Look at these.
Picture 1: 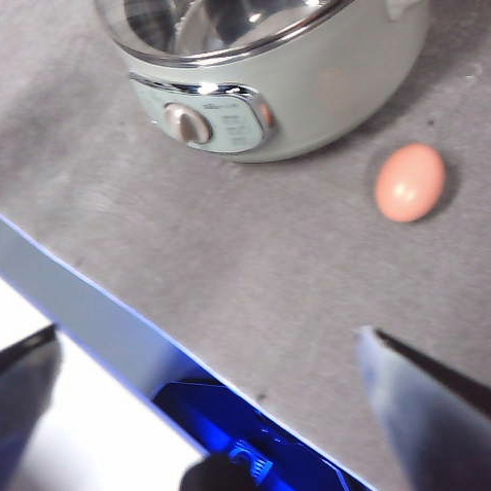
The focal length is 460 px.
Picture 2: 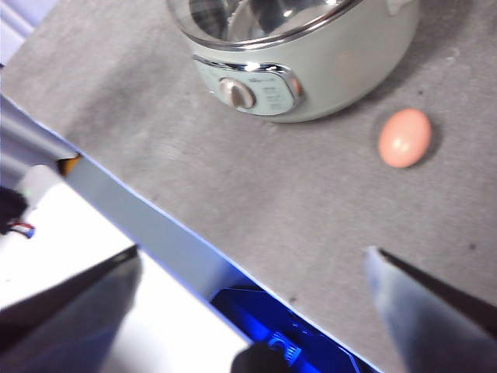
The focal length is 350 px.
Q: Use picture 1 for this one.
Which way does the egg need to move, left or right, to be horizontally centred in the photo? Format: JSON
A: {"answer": "left"}
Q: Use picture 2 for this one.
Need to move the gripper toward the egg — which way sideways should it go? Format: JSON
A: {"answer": "right"}
